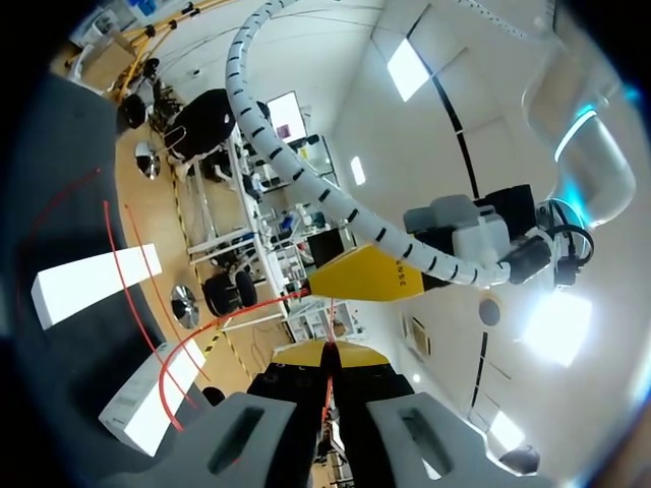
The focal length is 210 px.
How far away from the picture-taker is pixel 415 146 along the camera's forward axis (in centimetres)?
218.5

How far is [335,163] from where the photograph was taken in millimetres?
5652

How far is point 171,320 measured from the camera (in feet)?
3.935

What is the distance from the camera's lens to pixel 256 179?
1811 mm

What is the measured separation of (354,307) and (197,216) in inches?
152.19

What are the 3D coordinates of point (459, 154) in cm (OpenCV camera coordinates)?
(115.8, -85.5, 154.7)

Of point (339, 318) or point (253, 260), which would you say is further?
point (339, 318)

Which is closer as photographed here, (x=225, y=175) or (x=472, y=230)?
(x=472, y=230)

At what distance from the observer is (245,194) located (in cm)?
174.7

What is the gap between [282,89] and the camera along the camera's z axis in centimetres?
275.6

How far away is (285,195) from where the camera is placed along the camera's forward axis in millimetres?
5263

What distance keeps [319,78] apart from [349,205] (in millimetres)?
3857

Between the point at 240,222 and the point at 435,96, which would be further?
the point at 240,222

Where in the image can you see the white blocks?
(92, 283)

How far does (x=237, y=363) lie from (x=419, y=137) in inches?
125.19

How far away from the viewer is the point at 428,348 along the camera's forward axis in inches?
134.31

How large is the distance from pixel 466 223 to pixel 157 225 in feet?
6.339

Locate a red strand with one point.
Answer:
[329,391]

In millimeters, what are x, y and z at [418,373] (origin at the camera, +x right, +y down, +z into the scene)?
(2023, 2881, 4047)
